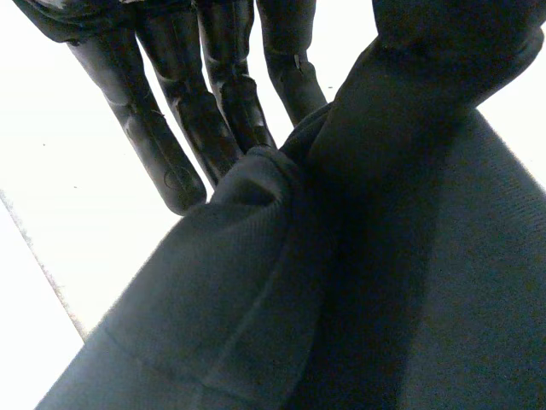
**How far does the camera sit from point [90, 150]? Report lengths in cm. Roughly is fine. Reply in plain English.**
I'd say 59 centimeters.

**I want to know how far point [106, 151] is from the camera. Report lengths in cm. Roughly is fine. Reply in plain English.**
Around 59 centimeters.

**Point [508, 104] is how far from the camera? Report lengths in cm. Roughly is fine. Reply in plain English.**
69 centimeters or so.

**Can you tell how far point [144, 211] is from the camera? Report lengths in cm. Roughly is fine. Reply in plain English.**
It's about 63 centimeters away.

